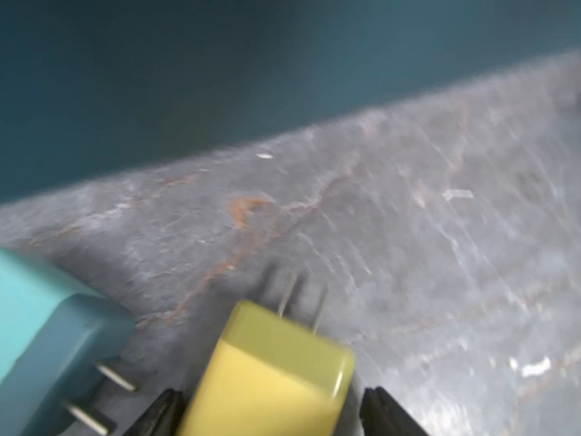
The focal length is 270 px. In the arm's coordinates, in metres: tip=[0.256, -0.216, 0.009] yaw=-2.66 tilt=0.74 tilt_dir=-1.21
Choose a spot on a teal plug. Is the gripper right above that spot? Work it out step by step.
Teal plug: pixel (4, 355)
Where the gripper would land: (272, 399)
Offset right in the picture ~ -0.077 m
Offset up in the picture ~ 0.017 m
Picture right, in the arm's axes = (cos(yaw), sin(yaw)) = (cos(-2.66), sin(-2.66)) = (-0.886, -0.463)
Picture up, in the arm's axes = (-sin(yaw), cos(yaw)) = (0.463, -0.886)
Move = offset right * picture right + offset up * picture up = -0.077 * (-0.886, -0.463) + 0.017 * (0.463, -0.886) = (0.076, 0.021) m
Goal = tip + move = (0.256, -0.216) + (0.076, 0.021) = (0.332, -0.195) m
Length of the move = sqrt(0.076**2 + 0.021**2) = 0.079 m
Lined up (within 0.02 m)? 0.079 >= 0.02, so no
